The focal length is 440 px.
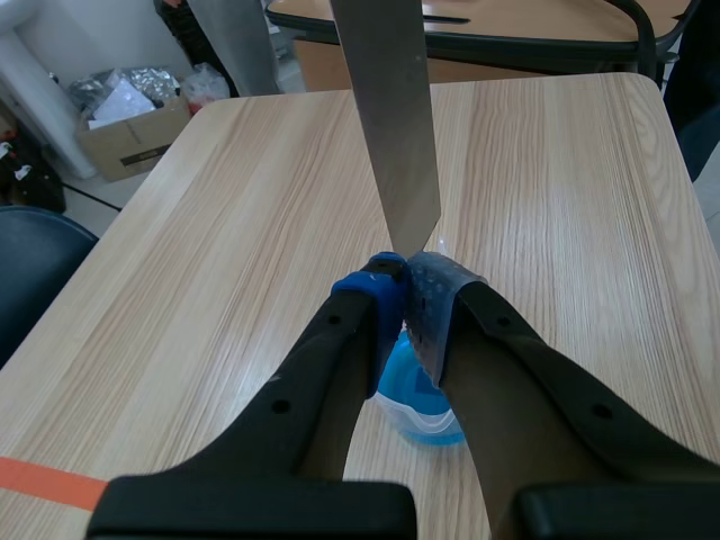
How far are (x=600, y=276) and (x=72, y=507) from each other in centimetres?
42.9

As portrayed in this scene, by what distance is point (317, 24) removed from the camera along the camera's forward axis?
767 mm

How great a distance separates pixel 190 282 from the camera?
43.2cm

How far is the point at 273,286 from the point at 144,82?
200.2 centimetres

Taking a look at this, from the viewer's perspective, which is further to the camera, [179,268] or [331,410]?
[179,268]

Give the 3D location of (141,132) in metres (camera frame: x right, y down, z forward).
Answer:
(-0.967, -0.634, 1.906)

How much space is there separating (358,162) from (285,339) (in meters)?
0.23

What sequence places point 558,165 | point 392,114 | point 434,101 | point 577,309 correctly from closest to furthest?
point 392,114 → point 577,309 → point 558,165 → point 434,101

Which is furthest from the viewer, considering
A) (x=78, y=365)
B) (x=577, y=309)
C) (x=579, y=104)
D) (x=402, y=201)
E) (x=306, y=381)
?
(x=579, y=104)

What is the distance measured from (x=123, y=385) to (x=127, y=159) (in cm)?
194.0

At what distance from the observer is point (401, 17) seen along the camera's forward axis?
0.11 meters

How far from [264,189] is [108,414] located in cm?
27.6

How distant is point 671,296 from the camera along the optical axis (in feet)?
1.08

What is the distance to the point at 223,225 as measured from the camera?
0.48 m

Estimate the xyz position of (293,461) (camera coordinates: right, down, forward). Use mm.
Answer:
(-10, 25, 60)

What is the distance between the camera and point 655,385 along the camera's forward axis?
29.0 centimetres

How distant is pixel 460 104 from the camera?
1.781ft

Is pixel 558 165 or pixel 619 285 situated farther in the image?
pixel 558 165

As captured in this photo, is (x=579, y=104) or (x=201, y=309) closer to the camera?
(x=201, y=309)

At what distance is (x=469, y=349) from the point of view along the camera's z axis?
0.320 ft

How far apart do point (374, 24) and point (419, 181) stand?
2.58 inches

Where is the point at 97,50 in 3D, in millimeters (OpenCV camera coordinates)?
(-1201, -1029, 1972)

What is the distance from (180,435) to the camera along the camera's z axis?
33.0cm
